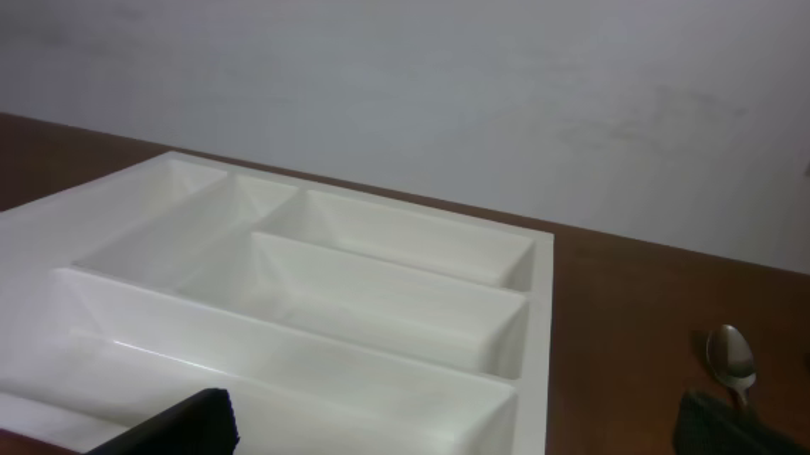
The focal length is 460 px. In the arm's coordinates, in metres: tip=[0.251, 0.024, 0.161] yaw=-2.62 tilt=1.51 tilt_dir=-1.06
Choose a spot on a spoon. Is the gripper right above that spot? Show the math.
Spoon: pixel (729, 357)
Spot straight below the gripper: below the picture
Offset right in the picture ≈ 0.261 m
Offset up in the picture ≈ 0.231 m
Picture right, in the arm's axes = (cos(yaw), sin(yaw)) = (cos(-2.62), sin(-2.62)) = (-0.867, -0.498)
Picture up, in the arm's axes = (-sin(yaw), cos(yaw)) = (0.498, -0.867)
Move = offset right × picture right + offset up × picture up = 0.261 × (-0.867, -0.498) + 0.231 × (0.498, -0.867) = (-0.111, -0.330) m
Goal = tip + move = (0.251, 0.024) + (-0.111, -0.330) = (0.140, -0.306) m
Length of the move = √((-0.111)² + (-0.330)²) = 0.348 m
Lined up (within 0.02 m)? 0.348 ≥ 0.02, so no
